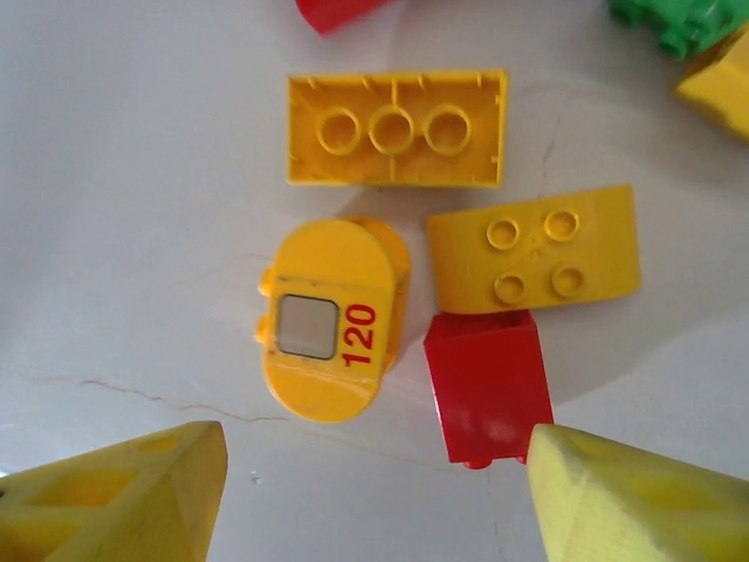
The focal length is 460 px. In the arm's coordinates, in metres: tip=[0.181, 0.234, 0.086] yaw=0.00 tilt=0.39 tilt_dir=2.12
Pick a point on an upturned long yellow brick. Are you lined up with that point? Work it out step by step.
Upturned long yellow brick: pixel (398, 129)
Going straight down, the gripper lands at: (420, 348)
Gap right in the image ≈ -0.004 m
Gap up in the image ≈ 0.072 m
Image right, in the arm's axes = (cos(yaw), sin(yaw)) = (cos(0.00), sin(0.00)) = (1.000, 0.000)
Image up, in the arm's axes = (-sin(yaw), cos(yaw)) = (0.000, 1.000)
Move = gap right * image right + gap up * image up = -0.004 * (1.000, 0.000) + 0.072 * (0.000, 1.000) = (-0.004, 0.072) m
Goal = tip + move = (0.181, 0.234) + (-0.004, 0.072) = (0.177, 0.306) m
Length of the move = sqrt((-0.004)^2 + 0.072^2) = 0.072 m
Lined up (within 0.02 m)? 0.072 >= 0.02, so no
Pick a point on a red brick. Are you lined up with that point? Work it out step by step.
Red brick: pixel (486, 392)
Going straight down, the gripper lands at: (420, 348)
Gap right in the image ≈ 0.023 m
Gap up in the image ≈ -0.003 m
Image right, in the arm's axes = (cos(yaw), sin(yaw)) = (cos(0.00), sin(0.00)) = (1.000, 0.000)
Image up, in the arm's axes = (-sin(yaw), cos(yaw)) = (0.000, 1.000)
Move = gap right * image right + gap up * image up = 0.023 * (1.000, 0.000) + (-0.003) * (0.000, 1.000) = (0.023, -0.003) m
Goal = tip + move = (0.181, 0.234) + (0.023, -0.003) = (0.204, 0.231) m
Length of the move = sqrt(0.023^2 + (-0.003)^2) = 0.023 m
Lined up (within 0.02 m)? 0.023 >= 0.02, so no
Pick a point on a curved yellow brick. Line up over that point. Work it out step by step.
Curved yellow brick: pixel (535, 248)
Going straight down, the gripper lands at: (420, 348)
Gap right in the image ≈ 0.035 m
Gap up in the image ≈ 0.037 m
Image right, in the arm's axes = (cos(yaw), sin(yaw)) = (cos(0.00), sin(0.00)) = (1.000, 0.000)
Image up, in the arm's axes = (-sin(yaw), cos(yaw)) = (0.000, 1.000)
Move = gap right * image right + gap up * image up = 0.035 * (1.000, 0.000) + 0.037 * (0.000, 1.000) = (0.035, 0.037) m
Goal = tip + move = (0.181, 0.234) + (0.035, 0.037) = (0.216, 0.271) m
Length of the move = sqrt(0.035^2 + 0.037^2) = 0.051 m
Already lined up (within 0.02 m)? 0.051 >= 0.02, so no
